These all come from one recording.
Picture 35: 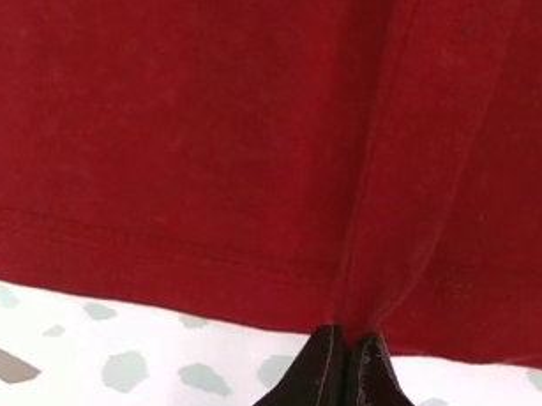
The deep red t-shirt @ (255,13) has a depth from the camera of 17.5 centimetres.
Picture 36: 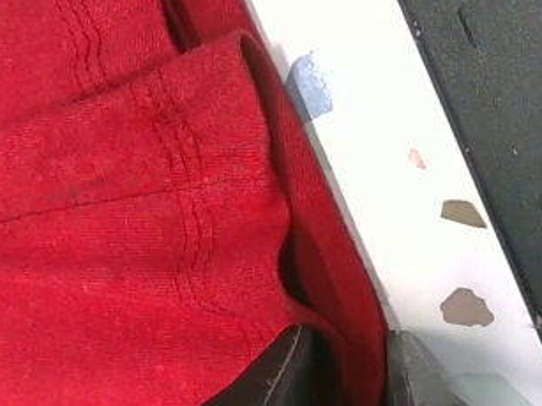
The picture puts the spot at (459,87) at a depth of 13.6 centimetres.
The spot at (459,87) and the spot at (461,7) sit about 1.6 centimetres from each other.
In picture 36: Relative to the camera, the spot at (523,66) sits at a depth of 13.0 centimetres.
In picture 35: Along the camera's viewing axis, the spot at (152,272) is 20.7 centimetres out.
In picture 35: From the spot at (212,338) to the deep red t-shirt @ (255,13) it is 9.7 centimetres.
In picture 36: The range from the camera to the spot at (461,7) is 13.4 centimetres.
